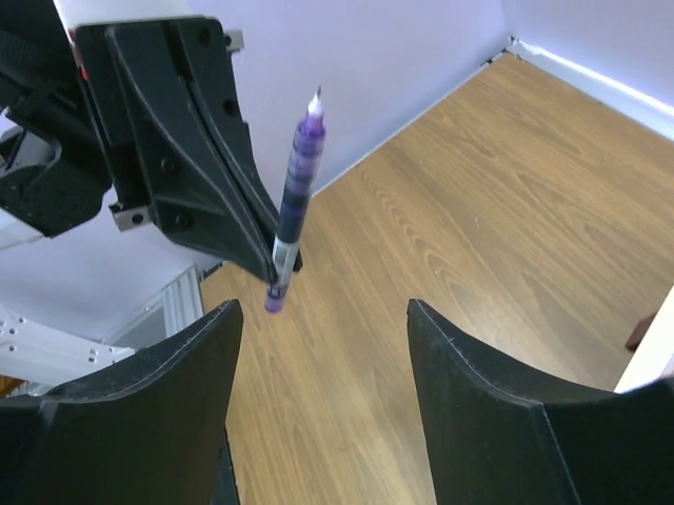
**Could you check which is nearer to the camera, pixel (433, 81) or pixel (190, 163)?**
pixel (190, 163)

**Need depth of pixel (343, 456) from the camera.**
19.9 in

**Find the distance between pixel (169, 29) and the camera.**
7.2 in

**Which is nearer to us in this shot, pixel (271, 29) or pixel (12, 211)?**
pixel (12, 211)

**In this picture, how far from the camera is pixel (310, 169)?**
5.3 in

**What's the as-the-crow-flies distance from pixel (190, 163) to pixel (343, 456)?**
17.4 in

